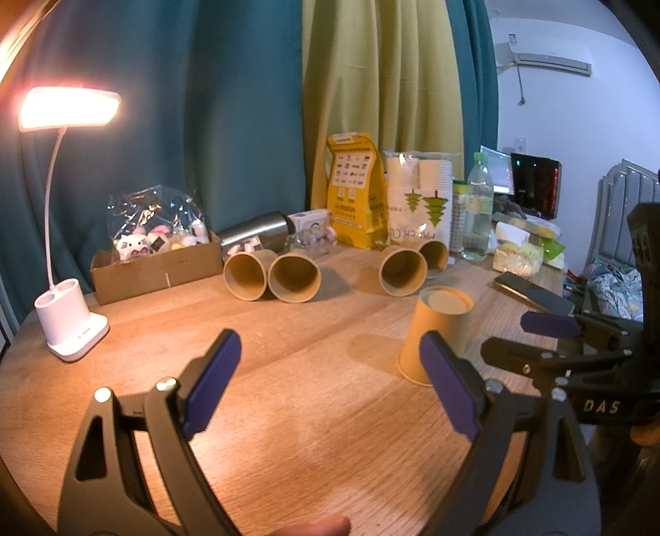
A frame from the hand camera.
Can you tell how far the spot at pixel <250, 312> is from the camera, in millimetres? 333
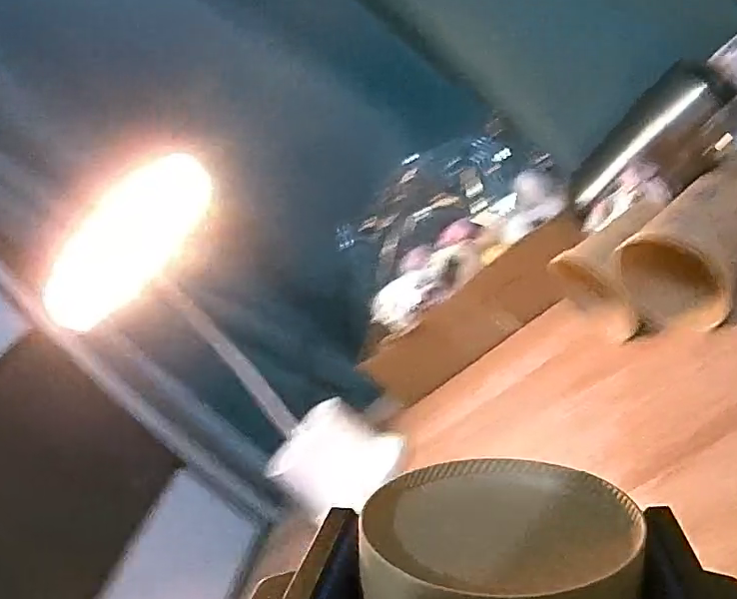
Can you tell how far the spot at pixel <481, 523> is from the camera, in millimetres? 106
